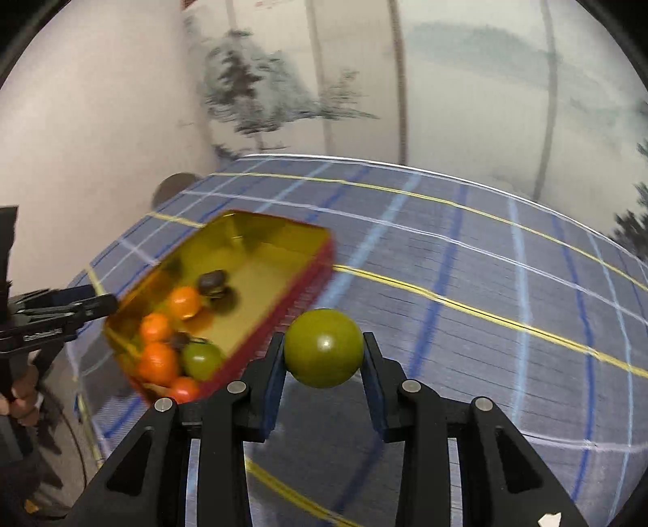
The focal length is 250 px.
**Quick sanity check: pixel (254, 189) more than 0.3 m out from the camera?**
Yes

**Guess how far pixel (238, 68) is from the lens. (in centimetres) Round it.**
It's 99 cm away.

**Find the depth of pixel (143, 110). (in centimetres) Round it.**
Pixel (143, 110) sits about 104 cm away.

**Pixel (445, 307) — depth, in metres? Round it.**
It's 0.22 m away.

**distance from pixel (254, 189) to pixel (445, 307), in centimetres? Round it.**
Looks like 43 cm.

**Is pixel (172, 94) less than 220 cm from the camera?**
Yes

